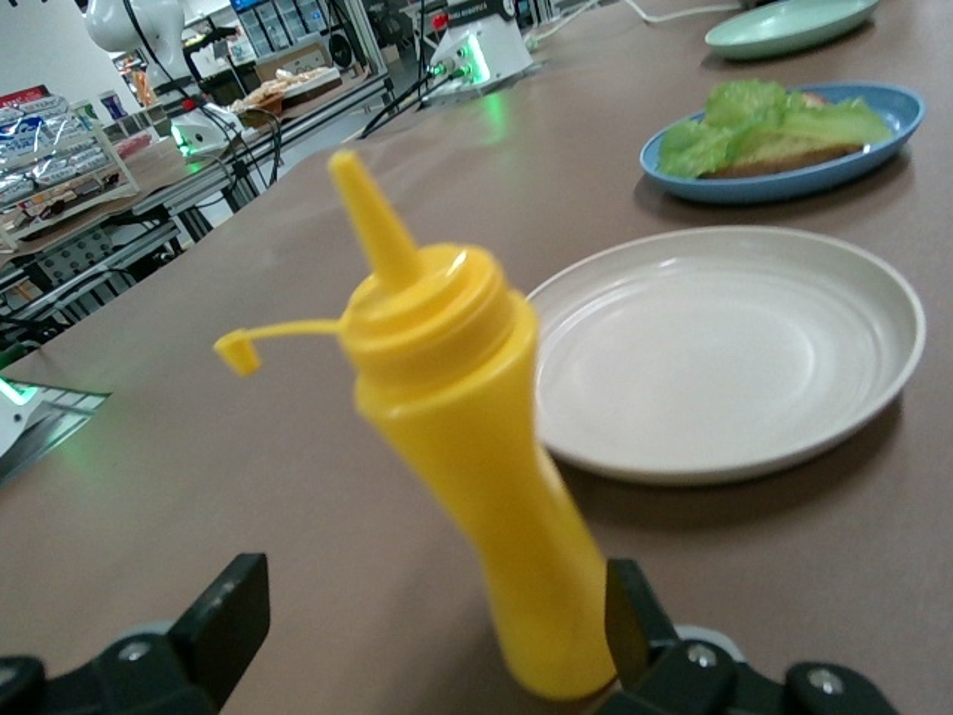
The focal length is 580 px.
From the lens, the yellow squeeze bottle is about 10.8 cm away.
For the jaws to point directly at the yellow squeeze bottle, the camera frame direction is up.
